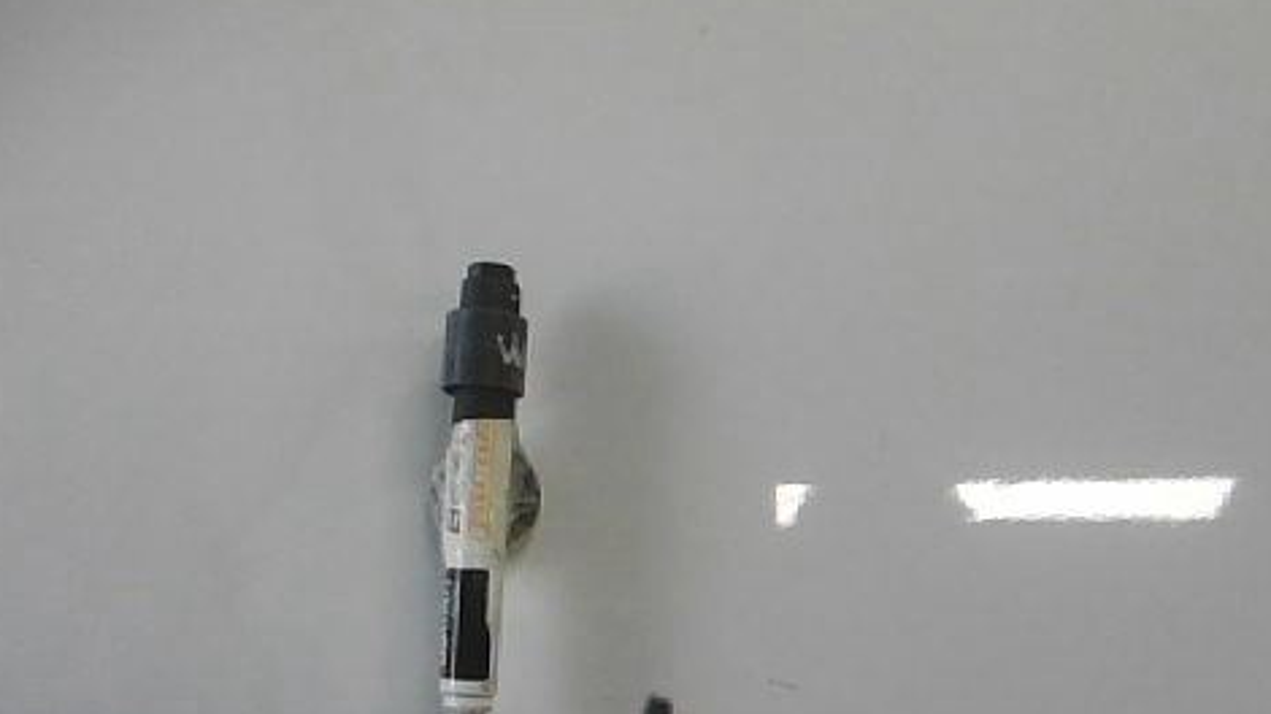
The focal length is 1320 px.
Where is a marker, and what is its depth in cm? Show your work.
Pixel: (482, 331)
Endpoints: (441, 527), (505, 533)
Apparent size = sqrt((505 - 441)**2 + (533 - 527)**2) = 64 px
Real size ~ 1.7 cm
Distance from the camera = focal length * real size / apparent size = 1320 * 1.7 / 64 = 35.1 cm
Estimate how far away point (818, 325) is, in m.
0.367
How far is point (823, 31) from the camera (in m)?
0.373
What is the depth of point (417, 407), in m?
0.370
